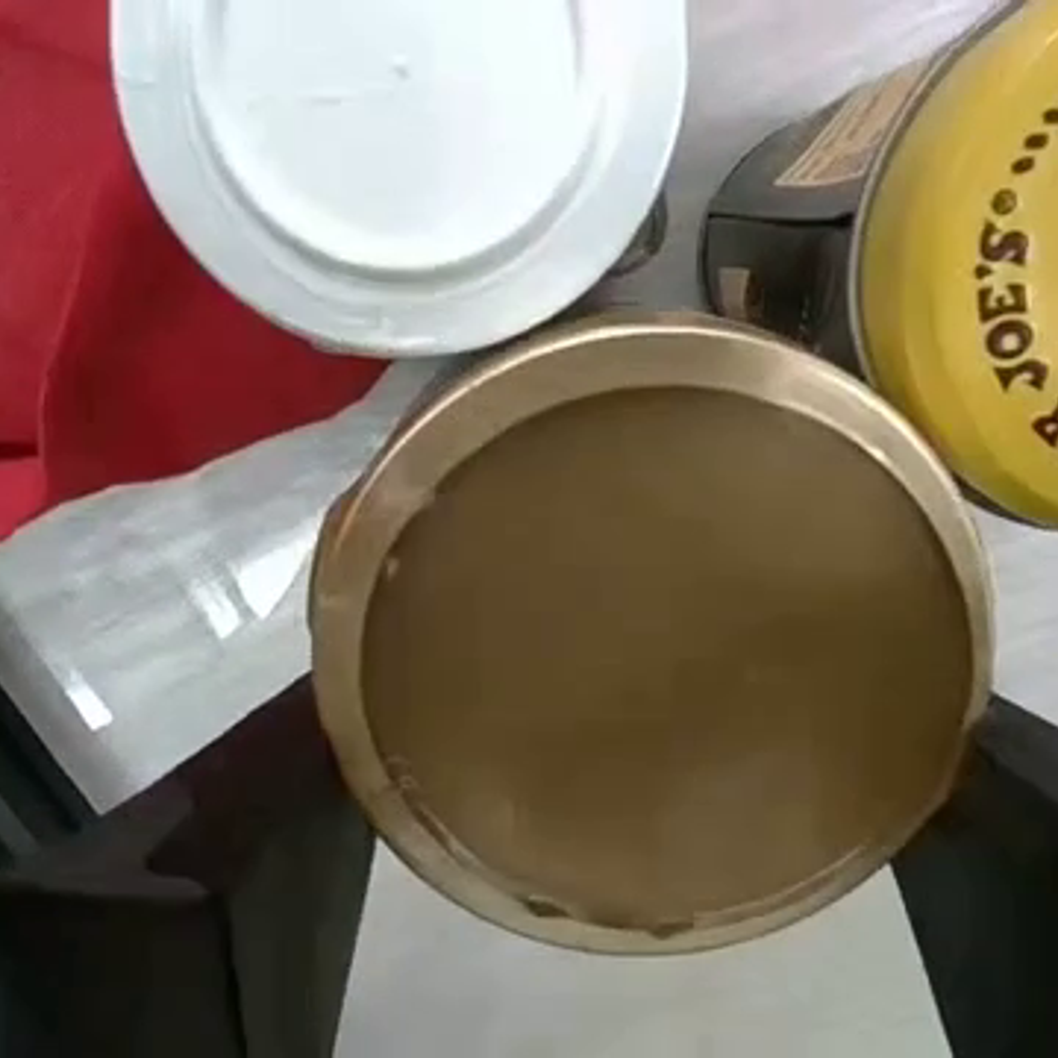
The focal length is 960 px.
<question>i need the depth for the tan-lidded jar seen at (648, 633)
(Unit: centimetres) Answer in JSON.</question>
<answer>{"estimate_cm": 8.2}</answer>
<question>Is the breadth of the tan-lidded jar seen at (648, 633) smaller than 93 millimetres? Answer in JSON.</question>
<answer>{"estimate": true}</answer>
